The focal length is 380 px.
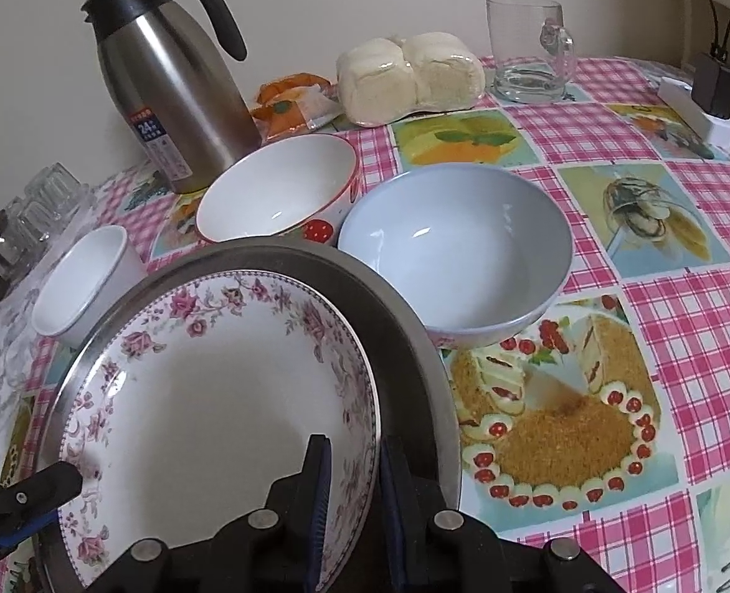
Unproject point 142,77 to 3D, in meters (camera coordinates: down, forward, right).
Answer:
(-0.225, 0.286, -0.212)

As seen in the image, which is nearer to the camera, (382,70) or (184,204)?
(382,70)

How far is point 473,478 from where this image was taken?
0.155 meters

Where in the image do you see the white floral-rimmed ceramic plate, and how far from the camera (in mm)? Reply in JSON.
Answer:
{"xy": [218, 405], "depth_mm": 170}

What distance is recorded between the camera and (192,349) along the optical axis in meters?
0.188

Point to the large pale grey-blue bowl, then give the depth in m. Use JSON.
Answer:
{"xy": [458, 253], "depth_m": 0.216}

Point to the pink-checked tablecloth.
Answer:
(717, 306)

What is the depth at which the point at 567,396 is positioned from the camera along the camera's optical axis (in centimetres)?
16.7

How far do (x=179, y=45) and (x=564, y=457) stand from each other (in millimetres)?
448

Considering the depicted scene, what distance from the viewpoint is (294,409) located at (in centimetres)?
15.8

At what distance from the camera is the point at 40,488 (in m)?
0.104

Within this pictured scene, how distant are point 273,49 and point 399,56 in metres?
0.231

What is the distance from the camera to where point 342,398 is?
14.9 cm

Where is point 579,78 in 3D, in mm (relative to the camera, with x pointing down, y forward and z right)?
(-289, 376, 273)

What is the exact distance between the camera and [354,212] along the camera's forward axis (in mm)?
199

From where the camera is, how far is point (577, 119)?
1.016 ft

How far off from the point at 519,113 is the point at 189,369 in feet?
1.202

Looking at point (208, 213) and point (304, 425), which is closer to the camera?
point (304, 425)

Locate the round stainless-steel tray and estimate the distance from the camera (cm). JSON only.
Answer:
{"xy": [424, 355], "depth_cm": 13.1}

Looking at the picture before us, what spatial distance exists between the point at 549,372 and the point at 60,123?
76.0cm

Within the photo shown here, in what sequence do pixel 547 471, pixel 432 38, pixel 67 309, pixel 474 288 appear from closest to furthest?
pixel 547 471, pixel 474 288, pixel 67 309, pixel 432 38
